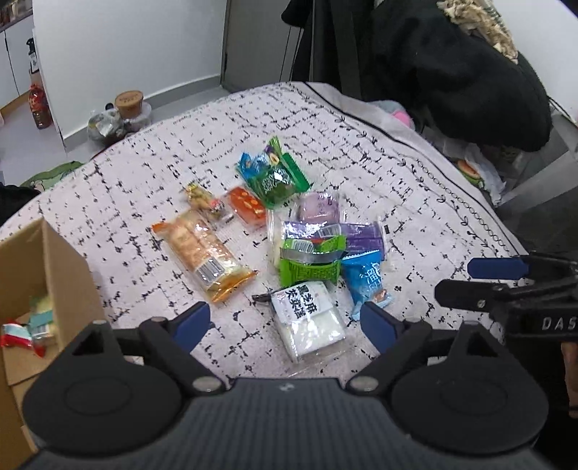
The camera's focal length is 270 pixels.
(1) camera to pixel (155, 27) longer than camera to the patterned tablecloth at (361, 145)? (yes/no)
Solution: yes
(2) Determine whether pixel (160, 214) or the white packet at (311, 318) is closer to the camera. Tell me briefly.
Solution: The white packet at (311, 318), by the look of it.
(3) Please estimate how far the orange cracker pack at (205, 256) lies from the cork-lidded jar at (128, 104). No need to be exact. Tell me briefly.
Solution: approx 108 cm
